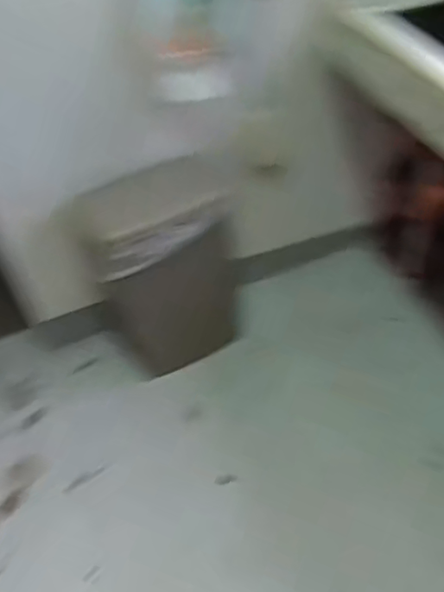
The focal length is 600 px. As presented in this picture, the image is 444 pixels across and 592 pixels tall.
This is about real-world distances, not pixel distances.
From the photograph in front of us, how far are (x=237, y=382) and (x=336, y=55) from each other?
908 mm

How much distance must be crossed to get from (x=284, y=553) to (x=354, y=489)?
0.247m

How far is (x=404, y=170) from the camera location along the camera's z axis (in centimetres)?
168.3

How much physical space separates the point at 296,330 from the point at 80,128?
0.769m

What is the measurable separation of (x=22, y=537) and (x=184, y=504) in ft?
1.347

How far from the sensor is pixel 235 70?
5.083 ft

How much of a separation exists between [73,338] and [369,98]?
1.099 m

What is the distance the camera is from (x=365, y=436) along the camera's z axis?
1.559 m

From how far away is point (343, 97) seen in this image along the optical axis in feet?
5.435

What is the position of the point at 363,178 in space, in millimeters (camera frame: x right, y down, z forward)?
(410, -332, 1741)

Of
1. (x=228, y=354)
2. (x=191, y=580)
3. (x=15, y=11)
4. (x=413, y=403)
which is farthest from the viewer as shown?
(x=228, y=354)

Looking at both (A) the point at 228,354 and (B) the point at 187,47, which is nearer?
(B) the point at 187,47

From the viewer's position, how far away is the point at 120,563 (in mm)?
1385

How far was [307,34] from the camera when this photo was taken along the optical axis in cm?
155.7

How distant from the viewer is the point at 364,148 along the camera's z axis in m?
1.713

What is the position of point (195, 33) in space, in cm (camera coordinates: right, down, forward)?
(-5.7, -60.0, 145.4)

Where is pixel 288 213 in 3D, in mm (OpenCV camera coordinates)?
(200, -234, 1773)

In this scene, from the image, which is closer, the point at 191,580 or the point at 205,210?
the point at 191,580

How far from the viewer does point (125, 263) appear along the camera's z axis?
5.011 feet

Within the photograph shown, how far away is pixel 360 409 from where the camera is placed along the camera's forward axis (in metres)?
1.584

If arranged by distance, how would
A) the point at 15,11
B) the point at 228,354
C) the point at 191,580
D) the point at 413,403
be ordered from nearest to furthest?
the point at 15,11 → the point at 191,580 → the point at 413,403 → the point at 228,354

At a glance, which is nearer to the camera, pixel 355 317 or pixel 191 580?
pixel 191 580

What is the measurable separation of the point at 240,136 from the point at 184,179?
0.619ft
